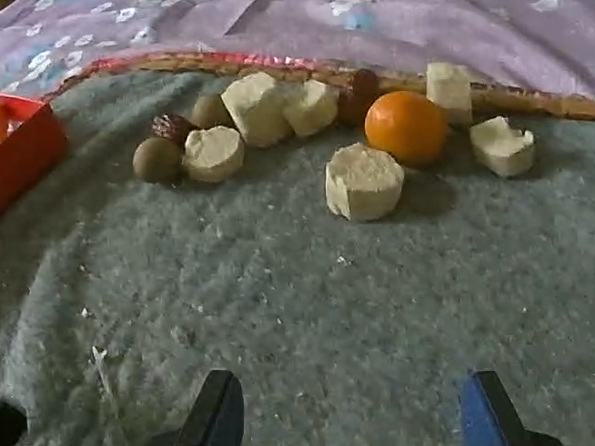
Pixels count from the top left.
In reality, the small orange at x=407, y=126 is 3 cm wide.
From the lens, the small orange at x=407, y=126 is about 22 cm away.
